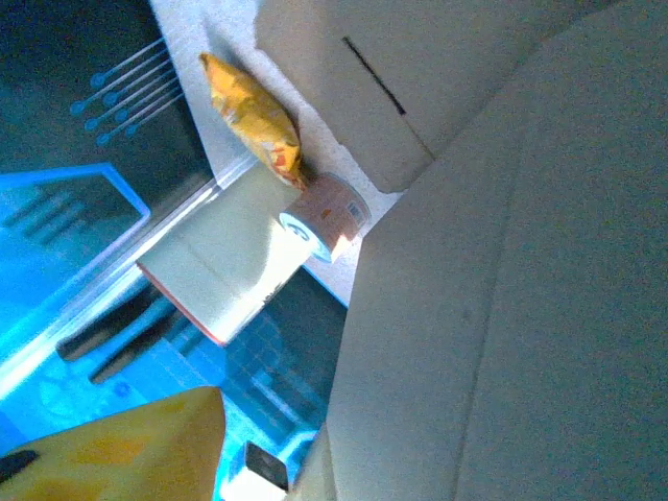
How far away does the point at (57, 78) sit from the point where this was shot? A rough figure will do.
44 centimetres
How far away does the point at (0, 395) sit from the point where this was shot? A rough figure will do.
77 centimetres
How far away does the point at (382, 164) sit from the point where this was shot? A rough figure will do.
34 centimetres
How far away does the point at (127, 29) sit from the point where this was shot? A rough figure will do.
47 centimetres
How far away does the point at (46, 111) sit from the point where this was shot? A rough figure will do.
46 centimetres
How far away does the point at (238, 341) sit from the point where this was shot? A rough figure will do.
86 centimetres
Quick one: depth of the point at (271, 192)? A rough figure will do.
48 centimetres
